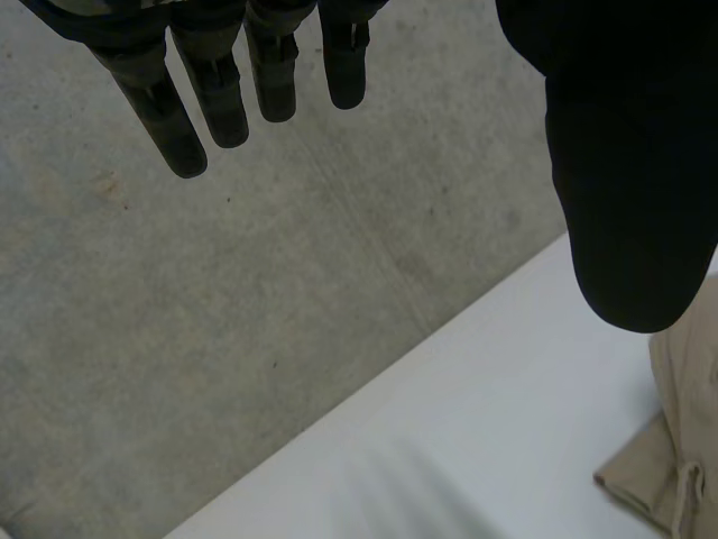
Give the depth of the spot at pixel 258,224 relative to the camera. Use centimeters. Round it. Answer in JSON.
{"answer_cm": 59}
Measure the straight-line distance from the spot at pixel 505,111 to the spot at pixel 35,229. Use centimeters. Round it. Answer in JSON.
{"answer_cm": 66}
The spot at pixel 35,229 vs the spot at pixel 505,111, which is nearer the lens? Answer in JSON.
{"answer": "spot at pixel 35,229"}
